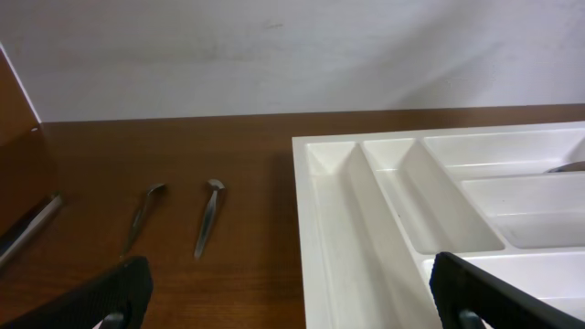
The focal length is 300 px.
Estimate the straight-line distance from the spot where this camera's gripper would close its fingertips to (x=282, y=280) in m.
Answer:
0.20

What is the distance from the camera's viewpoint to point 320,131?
547 mm

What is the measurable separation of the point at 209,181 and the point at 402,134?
279mm

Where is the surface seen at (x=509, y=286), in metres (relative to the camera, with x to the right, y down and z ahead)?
(0.051, 0.029, 0.070)

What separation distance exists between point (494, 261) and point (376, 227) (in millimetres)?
115

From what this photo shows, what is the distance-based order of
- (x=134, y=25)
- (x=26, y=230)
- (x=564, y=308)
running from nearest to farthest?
(x=564, y=308), (x=26, y=230), (x=134, y=25)

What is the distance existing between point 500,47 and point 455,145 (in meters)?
0.30

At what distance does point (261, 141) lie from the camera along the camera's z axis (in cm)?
52.2

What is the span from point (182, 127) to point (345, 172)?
1.126 feet

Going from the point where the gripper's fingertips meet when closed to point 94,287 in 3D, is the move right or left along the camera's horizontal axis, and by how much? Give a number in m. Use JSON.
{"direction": "left", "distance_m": 0.047}

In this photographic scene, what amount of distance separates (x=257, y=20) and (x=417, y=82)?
13.05 inches

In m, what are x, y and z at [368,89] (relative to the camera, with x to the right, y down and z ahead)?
(0.150, -0.153, 0.595)

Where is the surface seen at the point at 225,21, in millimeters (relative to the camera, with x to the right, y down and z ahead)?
(-125, -261, 536)

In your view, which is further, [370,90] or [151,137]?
[370,90]

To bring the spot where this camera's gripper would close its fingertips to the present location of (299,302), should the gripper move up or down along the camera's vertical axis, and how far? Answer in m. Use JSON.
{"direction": "down", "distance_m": 0.089}

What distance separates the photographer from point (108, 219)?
14.39 inches

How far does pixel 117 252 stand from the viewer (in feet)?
1.05

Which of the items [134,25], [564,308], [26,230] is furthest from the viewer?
[134,25]

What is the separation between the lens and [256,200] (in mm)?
387

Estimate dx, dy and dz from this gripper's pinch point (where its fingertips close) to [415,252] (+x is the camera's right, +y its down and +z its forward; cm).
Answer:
(10.2, 3.9, 15.0)

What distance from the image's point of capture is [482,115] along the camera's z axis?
0.58m

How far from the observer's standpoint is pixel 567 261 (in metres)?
0.24

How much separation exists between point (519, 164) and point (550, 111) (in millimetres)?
262

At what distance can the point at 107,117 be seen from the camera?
2.054 feet

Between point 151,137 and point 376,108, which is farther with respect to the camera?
point 376,108

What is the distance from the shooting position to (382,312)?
26.4 centimetres

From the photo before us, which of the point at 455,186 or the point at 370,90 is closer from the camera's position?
the point at 455,186
